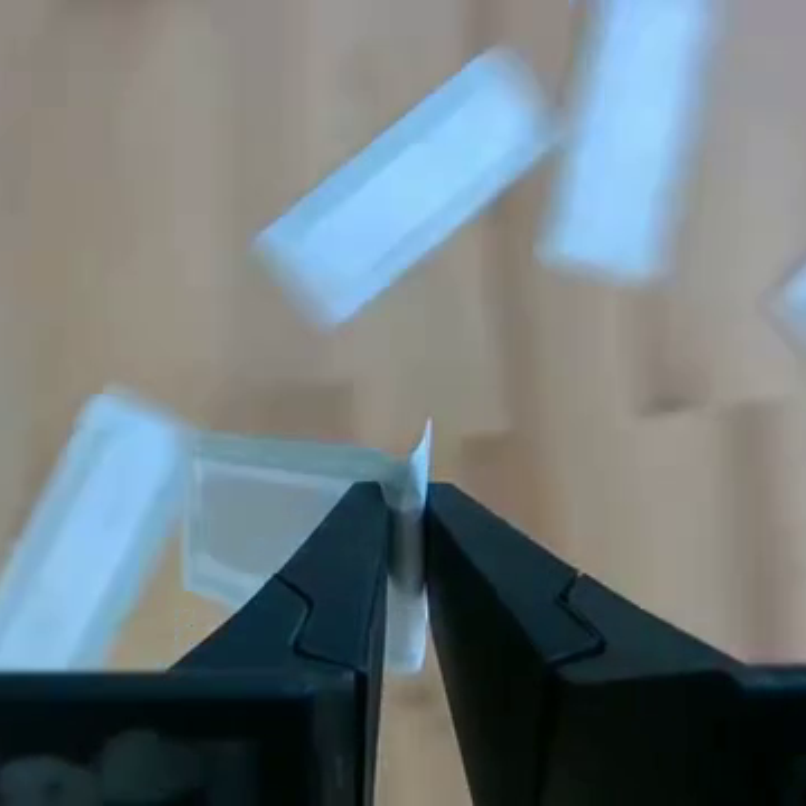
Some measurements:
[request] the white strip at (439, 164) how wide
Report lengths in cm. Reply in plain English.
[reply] The width across the white strip at (439, 164) works out to 3.4 cm.
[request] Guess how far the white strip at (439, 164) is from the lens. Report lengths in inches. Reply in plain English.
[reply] The white strip at (439, 164) sits 8.2 in from the camera.
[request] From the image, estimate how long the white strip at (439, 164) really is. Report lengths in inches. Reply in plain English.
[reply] Measured along its longest side, the white strip at (439, 164) is about 3.7 in.
